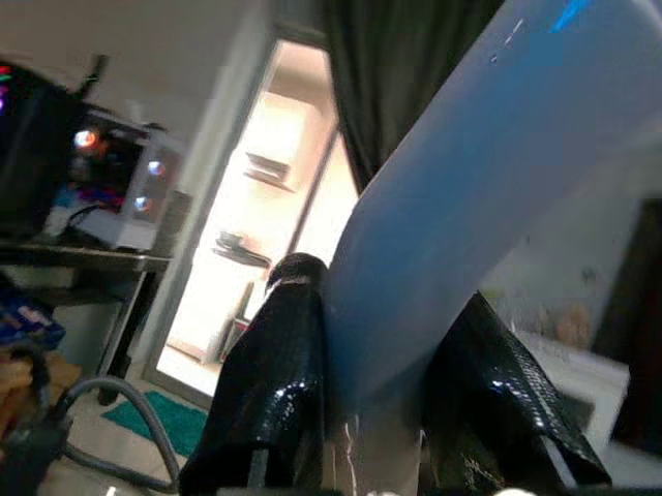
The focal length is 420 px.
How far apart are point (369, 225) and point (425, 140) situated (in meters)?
0.015

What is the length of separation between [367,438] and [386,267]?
3.3 cm

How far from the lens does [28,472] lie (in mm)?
907

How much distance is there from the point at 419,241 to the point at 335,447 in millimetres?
41

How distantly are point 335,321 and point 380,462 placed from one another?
0.030 metres

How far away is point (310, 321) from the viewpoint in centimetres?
6.7

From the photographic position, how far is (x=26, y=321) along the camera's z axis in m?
0.990

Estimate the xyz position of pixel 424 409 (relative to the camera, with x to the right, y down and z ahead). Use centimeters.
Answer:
(1.6, 2.8, 7.0)

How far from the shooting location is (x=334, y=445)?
7.4cm

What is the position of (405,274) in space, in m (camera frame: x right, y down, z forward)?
(0.011, 0.004, 0.060)

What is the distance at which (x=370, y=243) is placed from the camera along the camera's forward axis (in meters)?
0.062

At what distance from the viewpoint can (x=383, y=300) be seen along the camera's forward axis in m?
0.062

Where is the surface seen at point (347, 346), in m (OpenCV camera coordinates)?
(0.003, 0.016, 0.067)

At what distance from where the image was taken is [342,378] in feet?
0.225

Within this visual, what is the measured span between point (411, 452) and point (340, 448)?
1.3 centimetres

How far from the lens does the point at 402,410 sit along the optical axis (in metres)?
0.070

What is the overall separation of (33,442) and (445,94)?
1161 millimetres

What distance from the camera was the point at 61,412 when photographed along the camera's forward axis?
3.095 ft
